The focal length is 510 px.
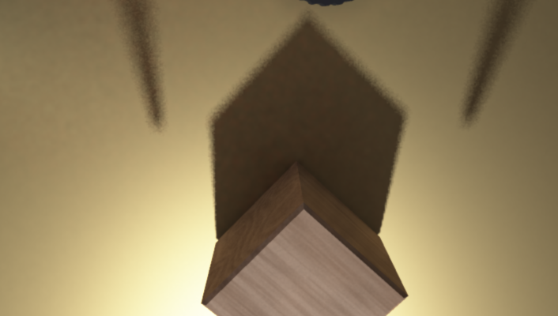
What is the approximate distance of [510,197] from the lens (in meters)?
0.21

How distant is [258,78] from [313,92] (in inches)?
0.86

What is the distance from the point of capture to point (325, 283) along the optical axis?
0.16 meters

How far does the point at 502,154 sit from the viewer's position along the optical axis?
20.2 centimetres

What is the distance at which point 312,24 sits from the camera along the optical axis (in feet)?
0.61

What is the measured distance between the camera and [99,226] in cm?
20.8

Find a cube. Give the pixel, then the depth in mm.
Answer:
(301, 268), 162 mm

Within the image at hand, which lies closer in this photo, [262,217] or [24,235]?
[262,217]

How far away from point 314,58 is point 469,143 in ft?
0.23

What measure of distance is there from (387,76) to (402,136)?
0.081ft

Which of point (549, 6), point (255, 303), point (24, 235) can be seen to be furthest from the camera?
point (24, 235)

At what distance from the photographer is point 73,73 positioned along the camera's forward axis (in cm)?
19.1

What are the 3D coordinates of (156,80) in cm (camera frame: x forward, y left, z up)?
(19.2, 4.7, 3.0)

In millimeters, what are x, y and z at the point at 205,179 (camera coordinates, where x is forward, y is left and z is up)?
(204, 29, -9)

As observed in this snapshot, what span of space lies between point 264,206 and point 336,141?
0.04 metres

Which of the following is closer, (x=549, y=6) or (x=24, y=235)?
(x=549, y=6)

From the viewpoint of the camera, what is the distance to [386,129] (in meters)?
0.20

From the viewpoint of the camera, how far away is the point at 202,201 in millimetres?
206
